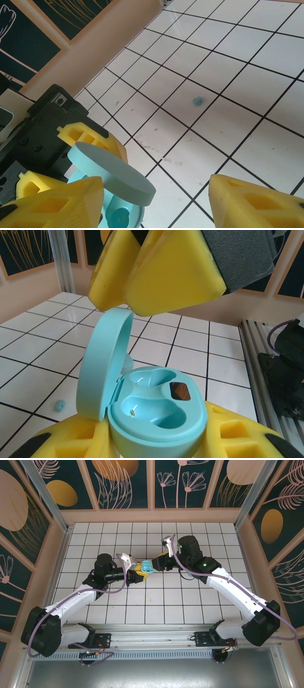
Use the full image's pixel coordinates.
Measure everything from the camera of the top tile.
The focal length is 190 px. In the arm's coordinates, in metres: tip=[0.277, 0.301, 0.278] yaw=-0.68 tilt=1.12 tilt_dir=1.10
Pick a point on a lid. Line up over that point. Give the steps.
Lid: at (110, 172)
Where the gripper would land: (223, 227)
Gap right in the picture ≈ -0.023 m
Gap up in the picture ≈ 0.008 m
Picture right, in the arm's axes = (cos(yaw), sin(yaw)) = (cos(-0.68), sin(-0.68)) = (0.778, -0.629)
Picture up, in the arm's axes = (-sin(yaw), cos(yaw)) = (0.629, 0.778)
Move = gap right × picture right + gap up × picture up = -0.023 × (0.778, -0.629) + 0.008 × (0.629, 0.778) = (-0.013, 0.021) m
Goal = tip + move = (0.277, 0.301) + (-0.013, 0.021) = (0.264, 0.322) m
Distance to move = √((-0.013)² + 0.021²) = 0.025 m
Lined up already (within 0.02 m)? 0.025 ≥ 0.02, so no
